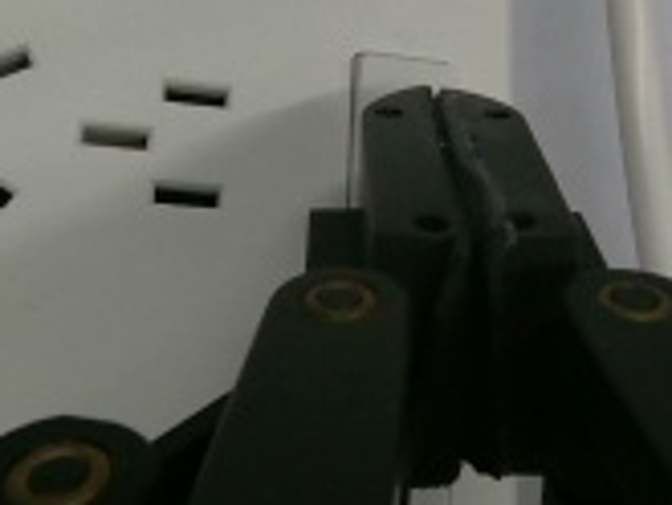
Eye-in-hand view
which one closer to camera, the surface at (478, 242) or the surface at (364, 132)? Return JSON.
Answer:
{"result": "surface at (478, 242)"}
Work out which of the surface at (384, 344) and the surface at (299, 6) is closer to the camera. Return JSON.
Answer:
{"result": "surface at (384, 344)"}
which of the surface at (462, 6) and the surface at (336, 254) does the camera see from farther away
Return JSON.
Answer:
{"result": "surface at (462, 6)"}
Next, the distance between the surface at (478, 242) and the surface at (384, 344). Measure in m. Return JSON.
Answer:
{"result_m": 0.018}
Measure the surface at (364, 132) to the surface at (523, 335), straight line. Measure in m. Return JSON.
Answer:
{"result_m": 0.035}
What's the camera's distance to the surface at (523, 335) in m? Return JSON.
Answer:
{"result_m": 0.080}
What is the true 3D distance from the surface at (462, 6) to the surface at (299, 6) in m? Return JSON.
Answer:
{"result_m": 0.023}
